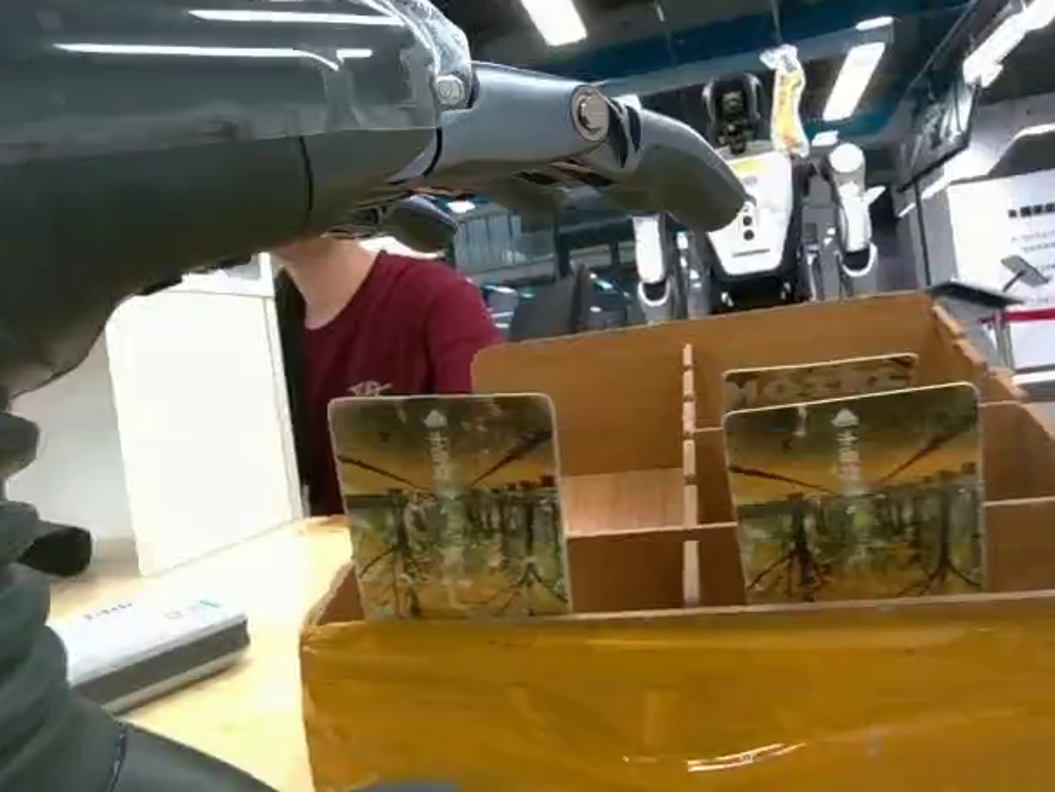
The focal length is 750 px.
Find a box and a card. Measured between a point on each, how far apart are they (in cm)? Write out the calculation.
Box: pixel (1042, 683), depth ≈ 14.2 cm
Card: pixel (446, 458), depth ≈ 16.5 cm
Difference across the image ≈ 12.5 cm
Depth difference = 16.5 − 14.2 = 2.3 cm
Distance = √(difference across the image² + depth difference²) = √(12.5² + 2.3²) = 12.7 cm
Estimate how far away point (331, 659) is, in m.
0.175
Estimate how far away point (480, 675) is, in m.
0.167
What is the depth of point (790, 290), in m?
1.854
